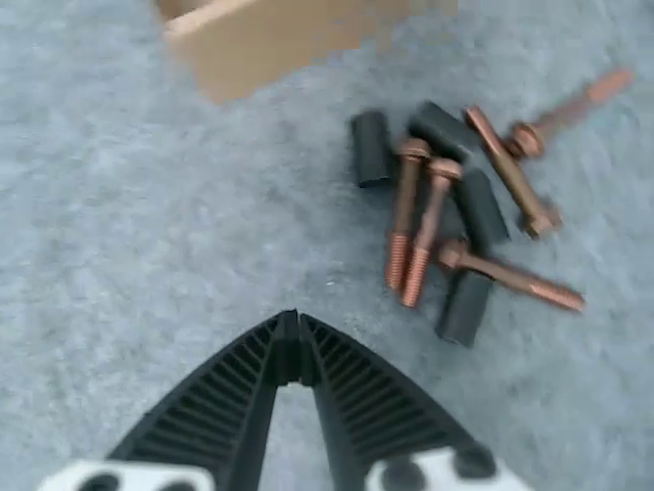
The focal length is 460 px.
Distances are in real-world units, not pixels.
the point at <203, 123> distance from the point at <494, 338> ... 18.6 cm
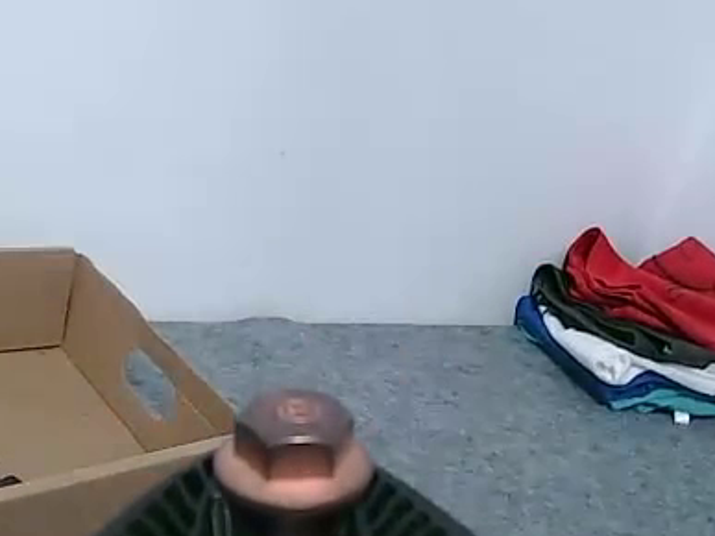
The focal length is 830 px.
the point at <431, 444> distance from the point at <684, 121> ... 42.5 cm
